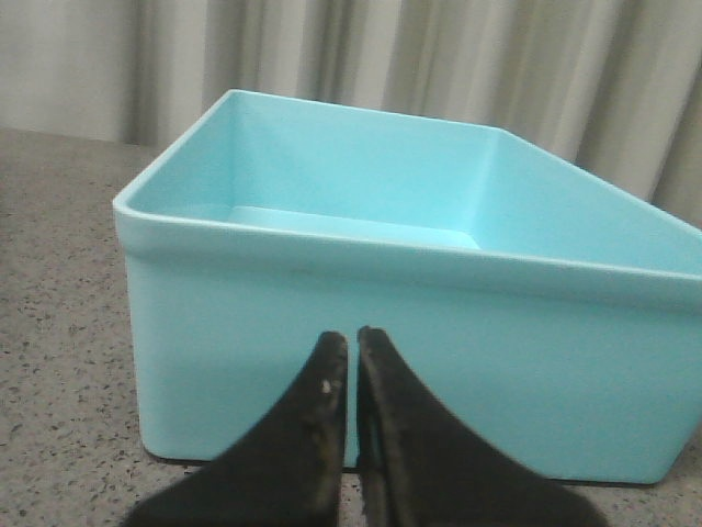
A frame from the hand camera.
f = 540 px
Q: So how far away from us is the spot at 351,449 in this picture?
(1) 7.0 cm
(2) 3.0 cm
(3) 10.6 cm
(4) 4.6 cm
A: 3
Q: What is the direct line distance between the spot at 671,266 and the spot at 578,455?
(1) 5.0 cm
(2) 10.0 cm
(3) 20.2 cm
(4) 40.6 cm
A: 2
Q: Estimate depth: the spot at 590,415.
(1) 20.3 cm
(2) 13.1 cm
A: 1
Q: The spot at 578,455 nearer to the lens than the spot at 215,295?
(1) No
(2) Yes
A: 1
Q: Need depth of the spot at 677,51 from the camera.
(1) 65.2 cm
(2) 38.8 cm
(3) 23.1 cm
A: 1
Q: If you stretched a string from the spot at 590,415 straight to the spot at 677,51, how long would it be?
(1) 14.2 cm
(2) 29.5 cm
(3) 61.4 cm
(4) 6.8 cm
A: 3
